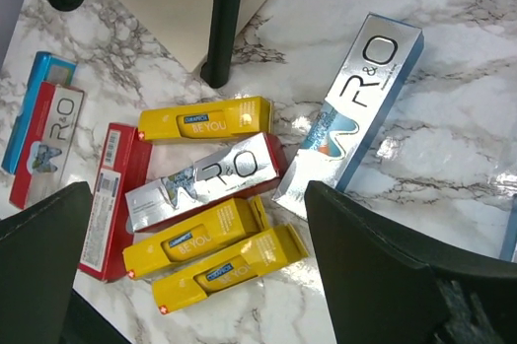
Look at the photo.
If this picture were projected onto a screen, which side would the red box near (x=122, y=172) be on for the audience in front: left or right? left
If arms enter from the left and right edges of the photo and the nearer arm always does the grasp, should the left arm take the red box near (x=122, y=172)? yes
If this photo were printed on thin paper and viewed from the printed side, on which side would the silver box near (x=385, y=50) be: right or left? right
